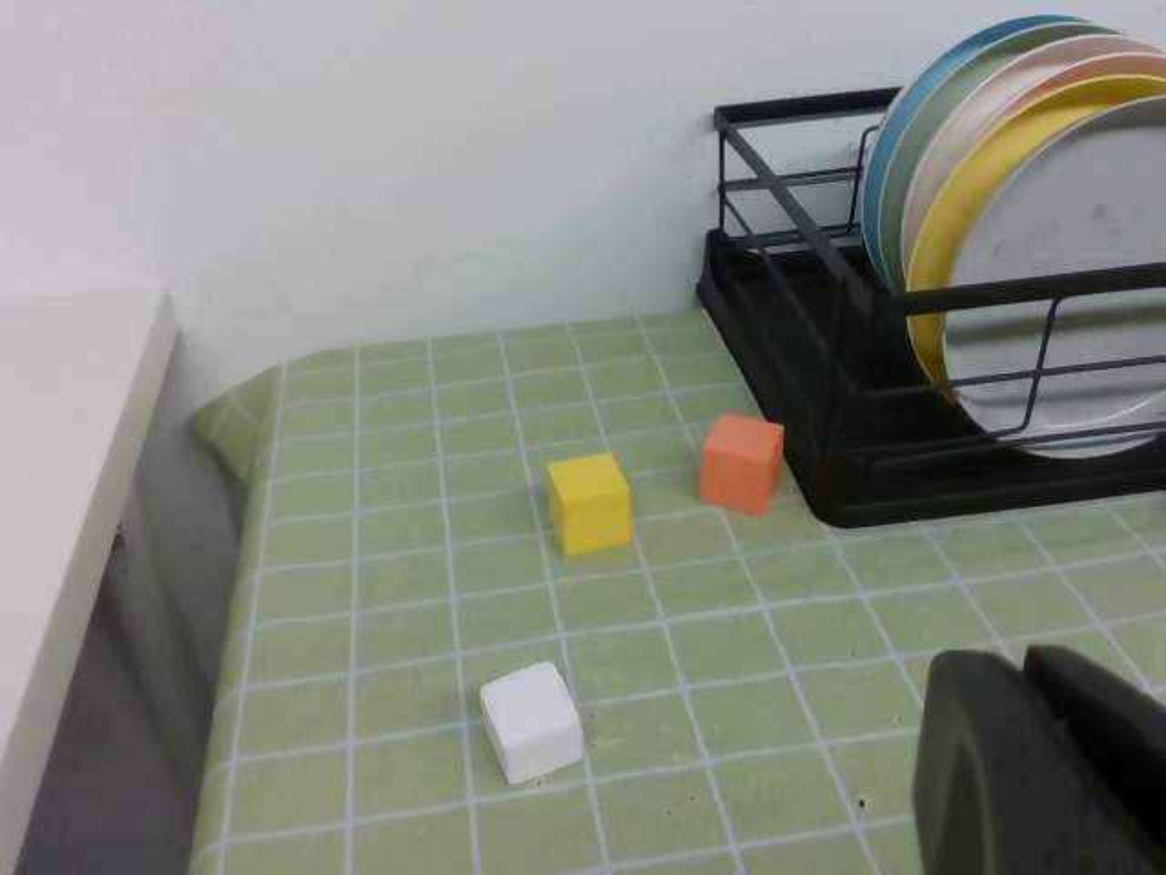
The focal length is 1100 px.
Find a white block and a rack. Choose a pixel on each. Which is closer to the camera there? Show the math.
White block: at (529, 710), depth ≈ 46.2 cm
Rack: at (880, 447), depth ≈ 58.7 cm
Compare the depths: 46.2 < 58.7
Closer: white block
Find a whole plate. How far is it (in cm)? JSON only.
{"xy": [1079, 208], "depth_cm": 58.0}
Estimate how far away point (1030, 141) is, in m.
0.56
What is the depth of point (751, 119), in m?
0.77
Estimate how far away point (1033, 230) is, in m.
0.58
